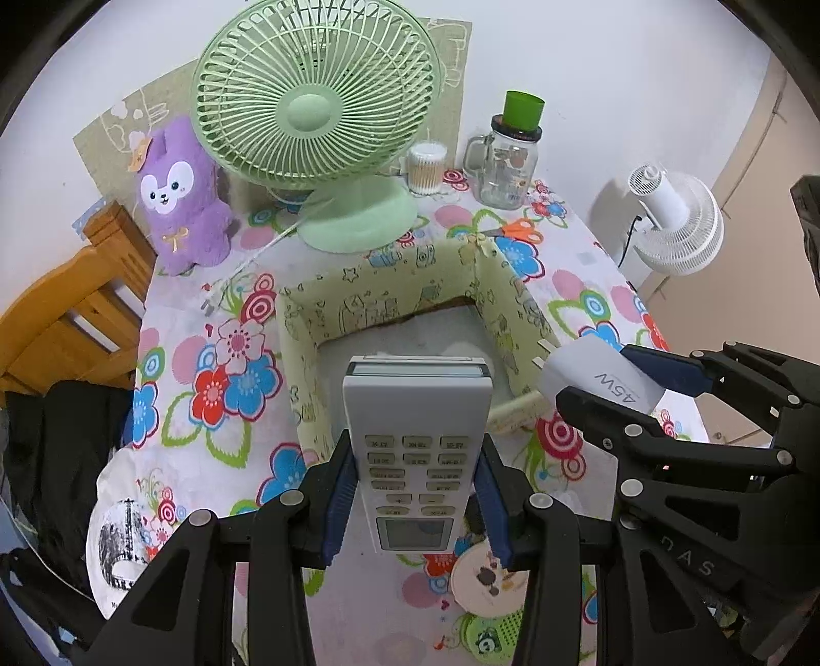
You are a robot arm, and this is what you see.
breadth of the white remote - 43 mm.
the white remote or the purple plush toy farther away - The purple plush toy.
Euclidean distance the purple plush toy at (189, 221) to the white remote at (416, 412) - 412 mm.
